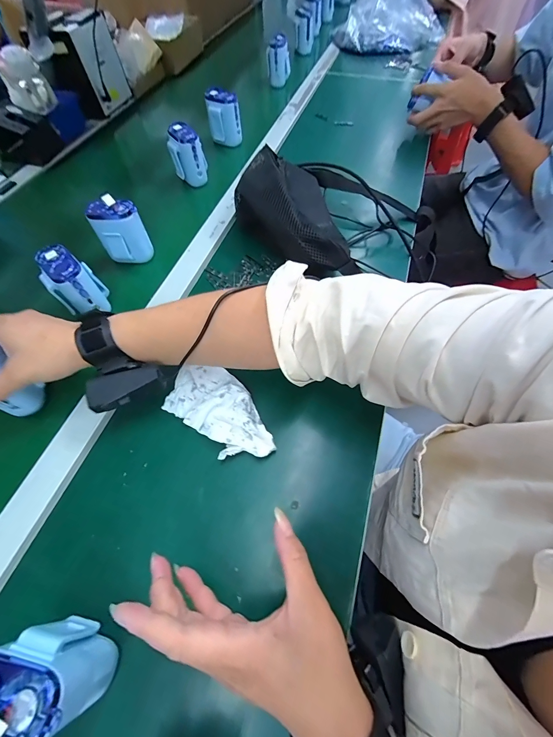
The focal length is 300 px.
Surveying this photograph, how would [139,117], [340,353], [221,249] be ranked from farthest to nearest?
[139,117], [221,249], [340,353]

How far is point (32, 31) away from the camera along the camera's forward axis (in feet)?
1.887

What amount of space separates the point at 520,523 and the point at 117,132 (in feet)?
3.412

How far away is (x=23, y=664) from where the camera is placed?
0.614ft

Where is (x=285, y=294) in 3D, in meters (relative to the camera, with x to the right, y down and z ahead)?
(0.008, -0.063, 0.255)

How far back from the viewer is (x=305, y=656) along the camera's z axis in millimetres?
180

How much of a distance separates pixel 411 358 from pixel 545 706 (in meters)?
0.204

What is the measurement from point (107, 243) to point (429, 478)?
50.2 cm

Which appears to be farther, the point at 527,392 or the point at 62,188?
the point at 62,188

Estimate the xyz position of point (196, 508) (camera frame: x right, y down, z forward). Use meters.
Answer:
(-0.079, 0.138, 0.299)

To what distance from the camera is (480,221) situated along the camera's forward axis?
71.8 centimetres

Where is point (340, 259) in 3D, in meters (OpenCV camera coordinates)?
(0.085, -0.144, 0.402)

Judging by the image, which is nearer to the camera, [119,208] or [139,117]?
[119,208]

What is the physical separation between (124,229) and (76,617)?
442mm

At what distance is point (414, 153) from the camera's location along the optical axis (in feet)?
2.120

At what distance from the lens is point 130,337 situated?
28.5cm

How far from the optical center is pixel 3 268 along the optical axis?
588 millimetres

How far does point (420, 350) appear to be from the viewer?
21.0cm

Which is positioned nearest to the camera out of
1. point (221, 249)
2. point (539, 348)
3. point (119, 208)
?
point (539, 348)

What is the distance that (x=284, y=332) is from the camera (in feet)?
0.861

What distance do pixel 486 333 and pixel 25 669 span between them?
13.85 inches

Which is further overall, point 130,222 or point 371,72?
point 371,72

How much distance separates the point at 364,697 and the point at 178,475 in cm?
22.3
